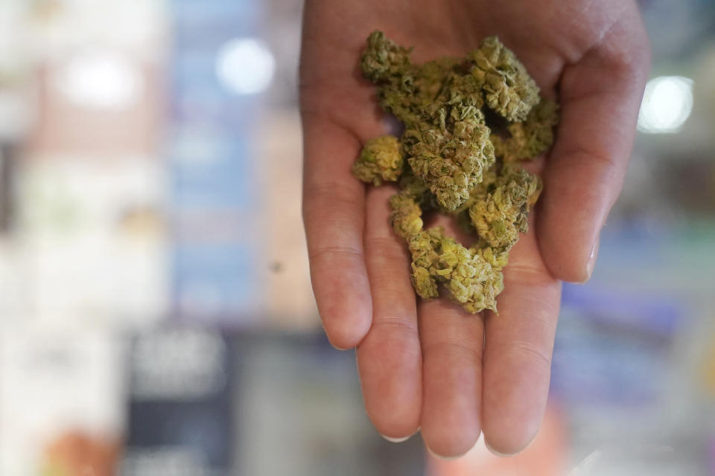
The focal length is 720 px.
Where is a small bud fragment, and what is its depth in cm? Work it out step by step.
Pixel: (380, 161)
Opposite edges: (360, 179), (399, 142)
Apparent span = √((399 - 360)² + (179 - 142)²) = 54 px
True span ≈ 1.5 cm
Distance = focal length × true span / apparent span = 720 × 1.5 / 54 = 20.0 cm
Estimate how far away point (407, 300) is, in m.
0.19
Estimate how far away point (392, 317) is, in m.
0.19
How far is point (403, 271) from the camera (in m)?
0.20
